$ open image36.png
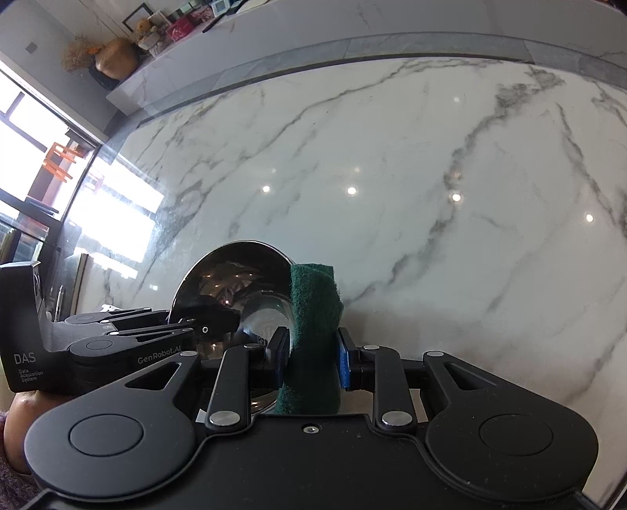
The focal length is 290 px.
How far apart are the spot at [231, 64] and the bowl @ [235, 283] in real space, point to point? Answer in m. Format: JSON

{"value_m": 1.697}

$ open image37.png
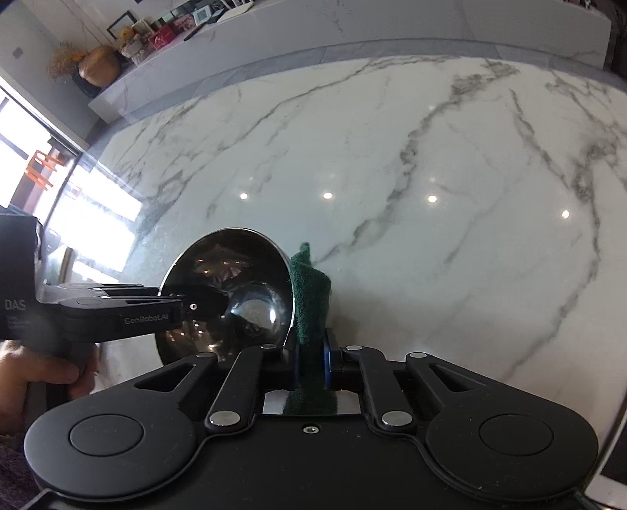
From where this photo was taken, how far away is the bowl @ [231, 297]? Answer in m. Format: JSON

{"value_m": 0.235}

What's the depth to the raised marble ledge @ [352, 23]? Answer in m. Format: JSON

{"value_m": 0.999}

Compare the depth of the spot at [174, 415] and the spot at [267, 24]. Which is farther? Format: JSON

{"value": "spot at [267, 24]"}

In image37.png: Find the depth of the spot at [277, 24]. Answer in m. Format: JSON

{"value_m": 1.064}

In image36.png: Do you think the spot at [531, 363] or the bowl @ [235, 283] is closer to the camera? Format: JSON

{"value": "spot at [531, 363]"}

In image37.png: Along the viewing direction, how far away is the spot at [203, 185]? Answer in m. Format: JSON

{"value_m": 0.375}

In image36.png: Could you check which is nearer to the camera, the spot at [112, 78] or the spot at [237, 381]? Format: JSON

{"value": "spot at [237, 381]"}

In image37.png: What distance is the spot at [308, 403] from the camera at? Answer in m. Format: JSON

{"value_m": 0.116}

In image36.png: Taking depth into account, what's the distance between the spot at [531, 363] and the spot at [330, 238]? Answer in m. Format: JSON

{"value_m": 0.211}

